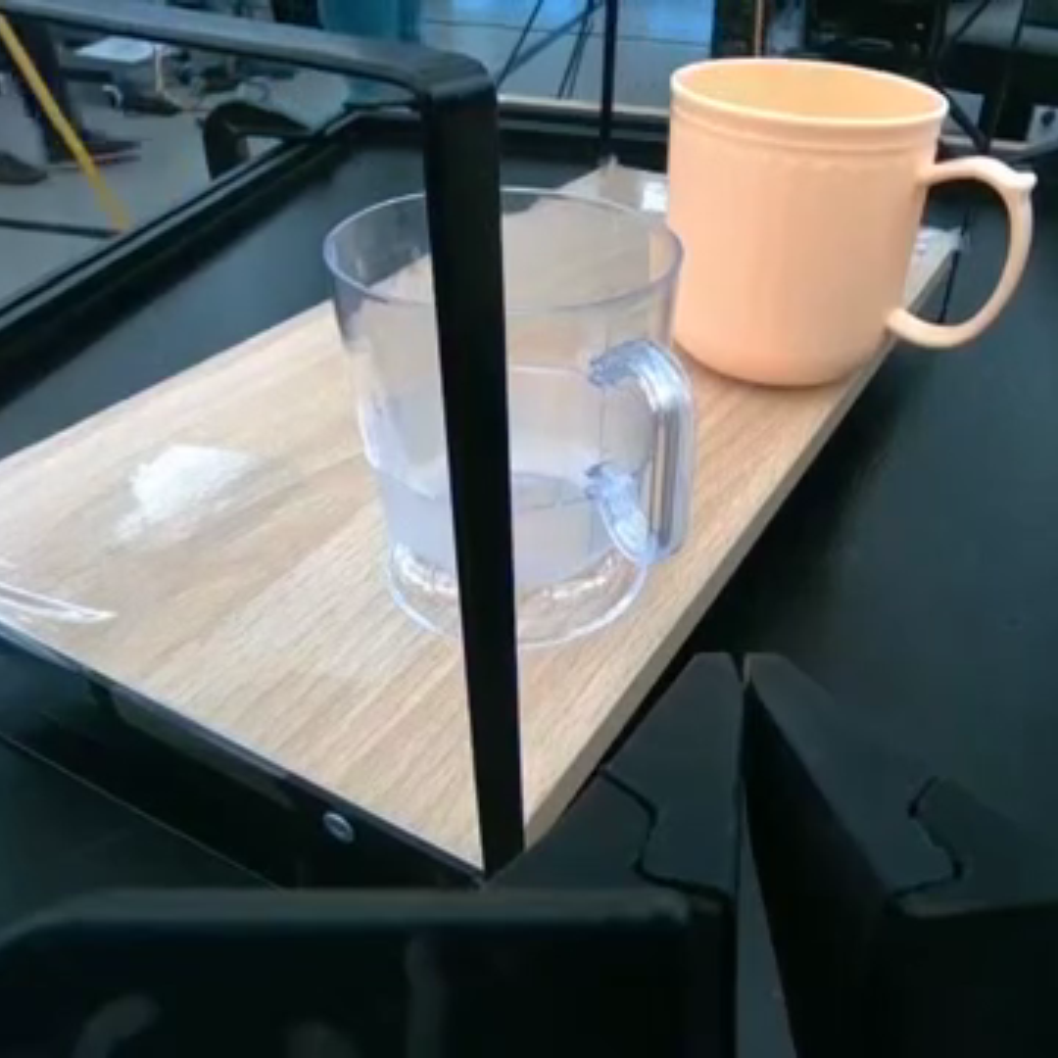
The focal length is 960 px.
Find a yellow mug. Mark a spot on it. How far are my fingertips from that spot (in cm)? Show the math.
Where the fingertips would meet: pixel (742, 706), depth ≈ 11.0 cm
Yellow mug: pixel (806, 171), depth ≈ 27.0 cm
Ahead = object depth − fingertip depth = 27.0 − 11.0 = 16.0 cm
Right of the fingertips ≈ 3.3 cm
Down from the fingertips ≈ -12.4 cm
Total distance = √(ahead² + right² + down²) = √(16.0² + 3.3² + (-12.4)²) = 20.5 cm
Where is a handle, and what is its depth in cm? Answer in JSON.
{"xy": [988, 171], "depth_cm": 27.6}
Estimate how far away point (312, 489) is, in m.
0.26
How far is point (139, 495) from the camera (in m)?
0.26
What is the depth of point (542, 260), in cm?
22.4
